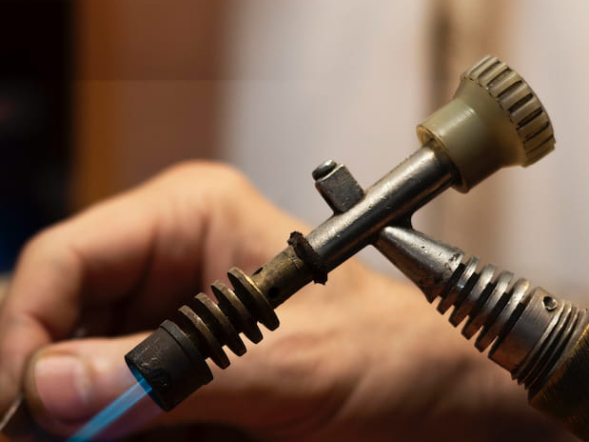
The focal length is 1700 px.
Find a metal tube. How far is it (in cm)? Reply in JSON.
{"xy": [382, 206], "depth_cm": 39.2}
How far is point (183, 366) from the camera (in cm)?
38.3
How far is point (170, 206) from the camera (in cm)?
52.3
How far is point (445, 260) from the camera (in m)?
0.39
